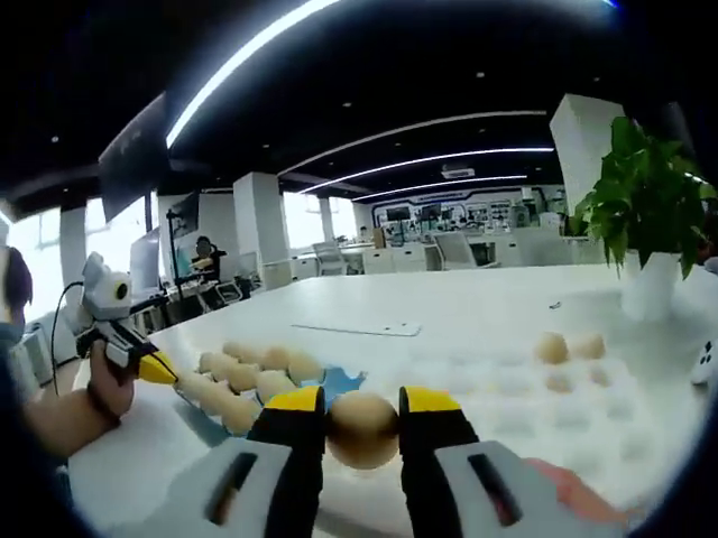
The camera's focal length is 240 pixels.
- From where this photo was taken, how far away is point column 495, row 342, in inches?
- 12.0 inches.
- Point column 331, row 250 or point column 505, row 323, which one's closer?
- Point column 505, row 323.
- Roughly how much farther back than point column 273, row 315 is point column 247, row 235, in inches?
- 138.5 inches.
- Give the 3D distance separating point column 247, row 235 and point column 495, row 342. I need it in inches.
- 182.5 inches.
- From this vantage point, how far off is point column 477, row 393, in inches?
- 6.9 inches.
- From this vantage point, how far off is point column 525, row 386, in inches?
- 6.4 inches.
